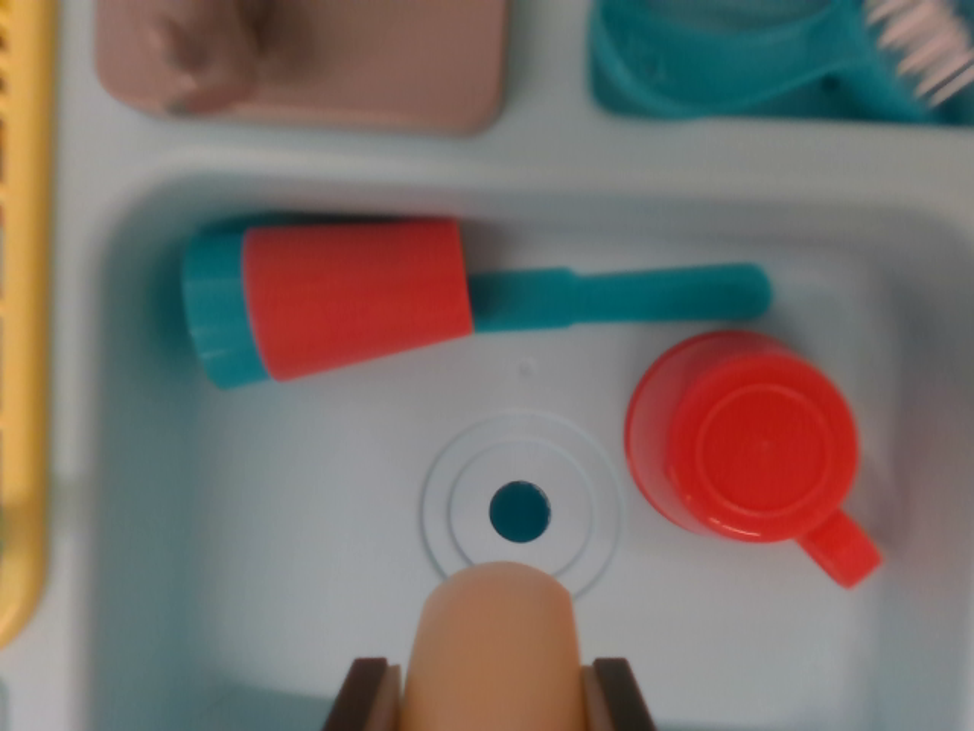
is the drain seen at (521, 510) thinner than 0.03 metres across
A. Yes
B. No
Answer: A
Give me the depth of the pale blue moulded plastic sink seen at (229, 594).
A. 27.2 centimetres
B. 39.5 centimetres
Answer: A
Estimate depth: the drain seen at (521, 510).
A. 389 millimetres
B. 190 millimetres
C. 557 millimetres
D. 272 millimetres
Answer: D
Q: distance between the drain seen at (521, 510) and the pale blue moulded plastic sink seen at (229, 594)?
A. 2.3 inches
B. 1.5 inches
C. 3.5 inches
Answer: C
